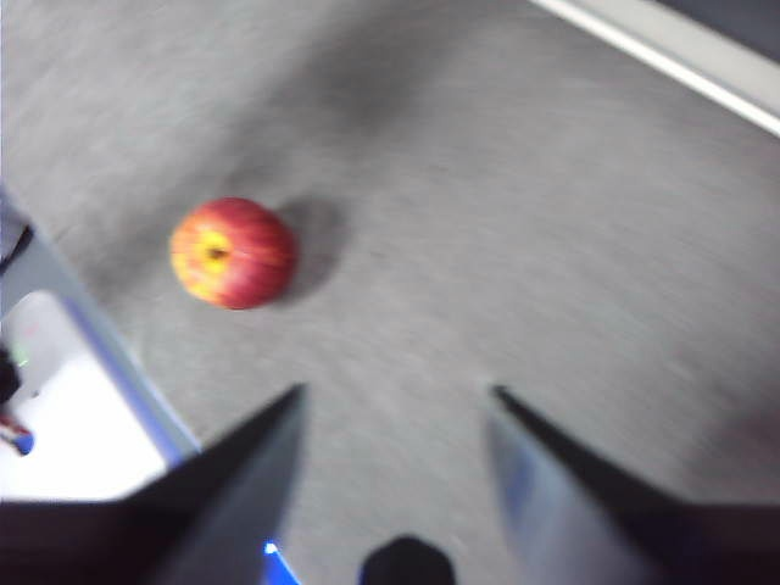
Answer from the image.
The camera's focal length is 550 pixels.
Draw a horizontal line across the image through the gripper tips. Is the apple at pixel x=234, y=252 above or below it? above
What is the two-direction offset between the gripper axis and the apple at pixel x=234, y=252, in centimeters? left by 10.1 cm; down by 2.8 cm
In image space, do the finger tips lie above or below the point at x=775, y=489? above
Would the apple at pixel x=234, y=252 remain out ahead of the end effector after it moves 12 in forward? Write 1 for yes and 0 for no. 0
